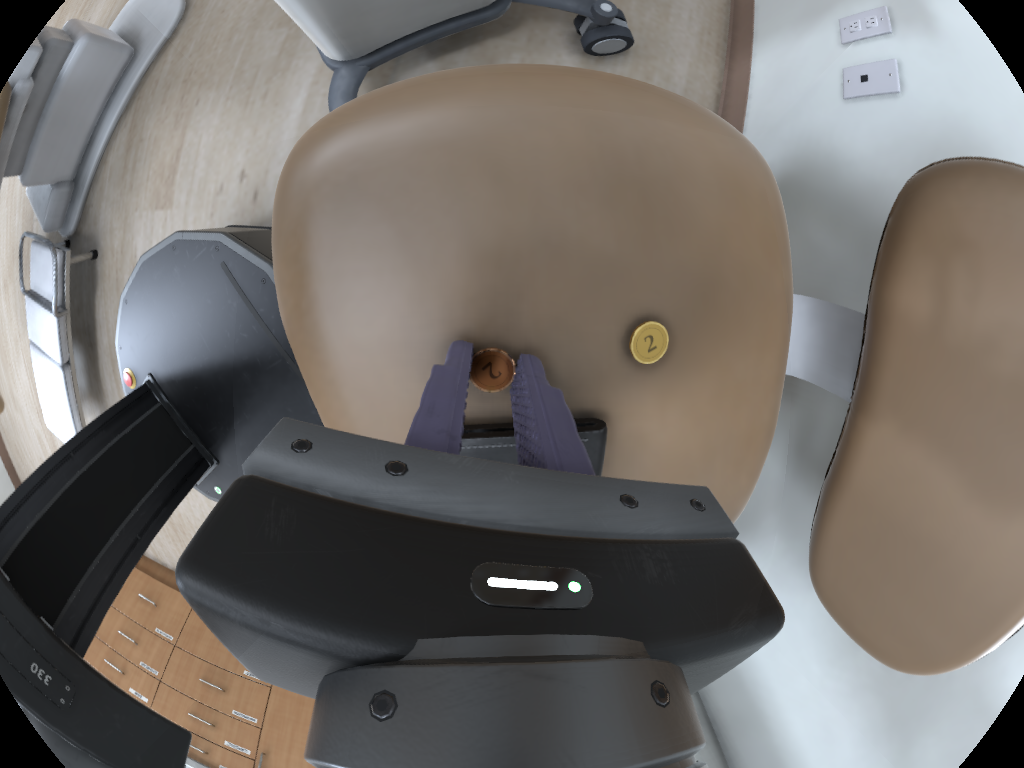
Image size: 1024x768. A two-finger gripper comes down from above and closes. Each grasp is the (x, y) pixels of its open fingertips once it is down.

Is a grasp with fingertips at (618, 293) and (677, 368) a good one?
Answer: Yes

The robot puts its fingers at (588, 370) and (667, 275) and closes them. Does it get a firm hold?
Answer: No

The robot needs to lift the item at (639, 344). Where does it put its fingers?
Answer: [[621, 370], [668, 307]]

